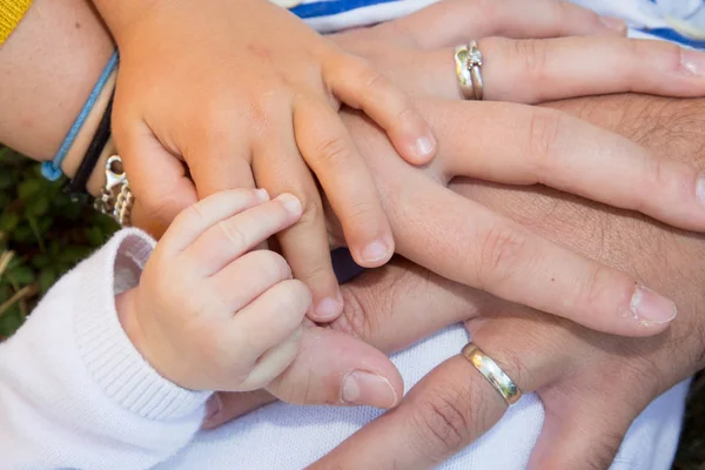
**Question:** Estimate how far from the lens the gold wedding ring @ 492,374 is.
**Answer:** 287 mm, roughly.

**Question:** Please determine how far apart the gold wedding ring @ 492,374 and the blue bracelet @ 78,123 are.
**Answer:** Roughly 149 mm in a straight line.

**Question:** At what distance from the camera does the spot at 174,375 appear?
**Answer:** I'd estimate 277 mm.

